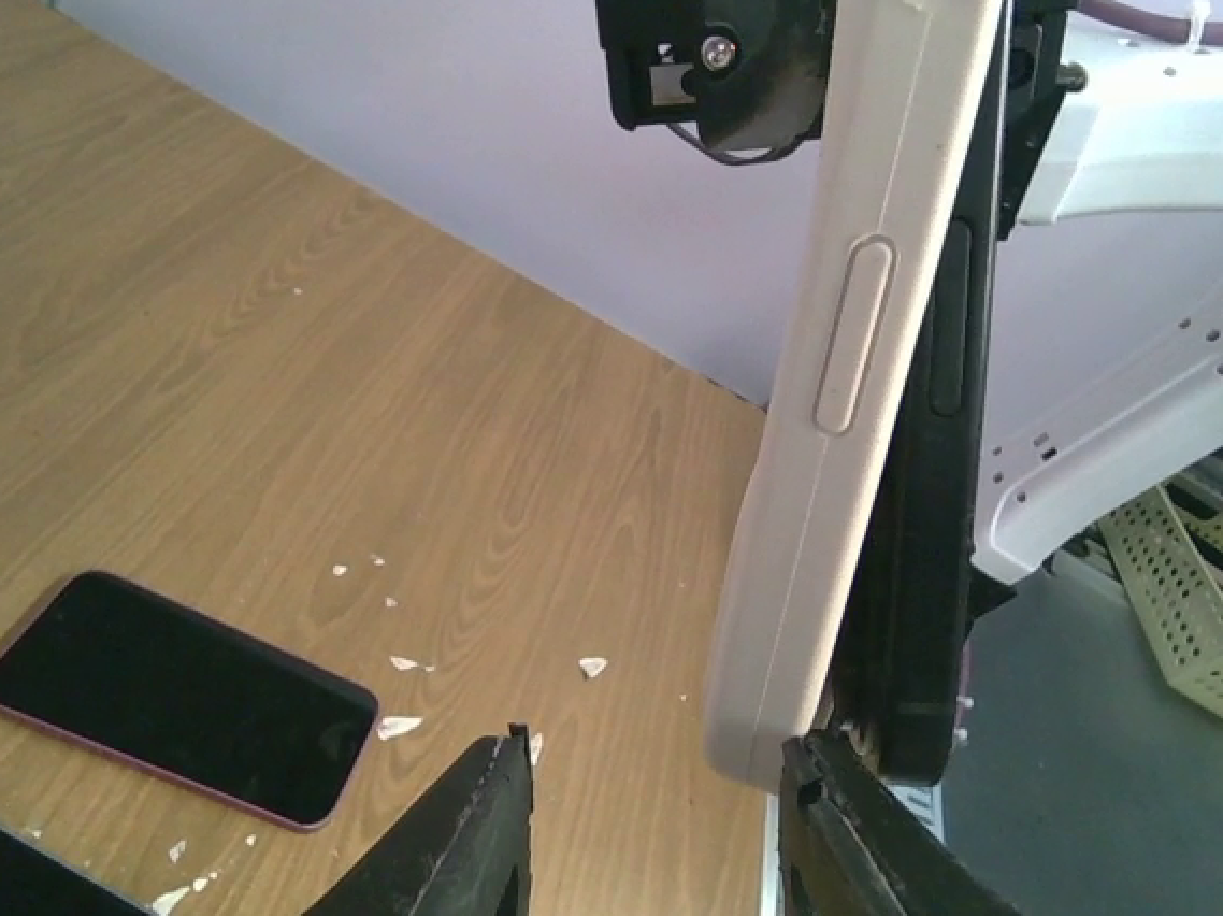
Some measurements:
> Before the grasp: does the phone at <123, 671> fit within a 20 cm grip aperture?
Yes
